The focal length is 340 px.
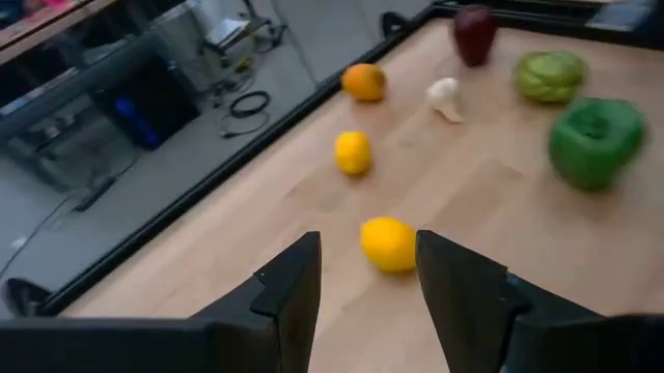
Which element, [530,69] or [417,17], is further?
[417,17]

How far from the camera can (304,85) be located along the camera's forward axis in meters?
2.415

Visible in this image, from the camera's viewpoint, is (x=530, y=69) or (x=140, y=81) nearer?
(x=530, y=69)

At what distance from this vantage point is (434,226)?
38.4 cm

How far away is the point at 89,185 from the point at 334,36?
7.198 feet

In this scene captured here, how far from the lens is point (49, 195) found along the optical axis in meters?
2.461

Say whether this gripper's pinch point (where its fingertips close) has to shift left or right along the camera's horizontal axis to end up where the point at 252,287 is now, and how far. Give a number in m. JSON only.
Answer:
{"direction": "left", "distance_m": 0.027}

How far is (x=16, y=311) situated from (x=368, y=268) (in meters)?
0.464

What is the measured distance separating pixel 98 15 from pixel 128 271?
250.2 centimetres

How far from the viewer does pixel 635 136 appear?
1.001ft

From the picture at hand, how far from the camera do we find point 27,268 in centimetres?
197.9

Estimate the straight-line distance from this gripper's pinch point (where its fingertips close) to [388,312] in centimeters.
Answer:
25.5

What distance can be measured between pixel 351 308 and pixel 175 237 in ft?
0.969

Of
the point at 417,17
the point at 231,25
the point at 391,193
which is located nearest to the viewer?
the point at 391,193

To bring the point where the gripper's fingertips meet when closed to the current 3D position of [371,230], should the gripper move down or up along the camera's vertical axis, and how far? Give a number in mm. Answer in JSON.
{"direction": "down", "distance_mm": 23}

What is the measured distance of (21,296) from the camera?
0.459 meters

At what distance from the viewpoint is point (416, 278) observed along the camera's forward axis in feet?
1.154

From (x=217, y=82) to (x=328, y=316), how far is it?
9.448ft

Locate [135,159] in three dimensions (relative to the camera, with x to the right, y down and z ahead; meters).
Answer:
(-1.451, -0.226, 2.429)

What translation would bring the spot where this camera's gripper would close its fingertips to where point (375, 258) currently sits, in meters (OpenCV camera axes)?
(0.031, 0.051, 0.234)

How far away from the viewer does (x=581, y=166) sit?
0.327m

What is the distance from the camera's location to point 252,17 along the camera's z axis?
10.630 ft

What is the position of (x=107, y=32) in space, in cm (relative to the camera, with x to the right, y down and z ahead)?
(-156.5, -108.5, 228.8)

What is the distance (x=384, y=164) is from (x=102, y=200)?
2.384m

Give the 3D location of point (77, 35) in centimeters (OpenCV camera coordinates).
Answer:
(-171.0, -102.6, 220.8)

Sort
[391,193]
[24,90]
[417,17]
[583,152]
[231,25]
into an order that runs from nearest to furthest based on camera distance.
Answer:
[583,152] < [391,193] < [417,17] < [24,90] < [231,25]

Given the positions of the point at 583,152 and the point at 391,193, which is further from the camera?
the point at 391,193
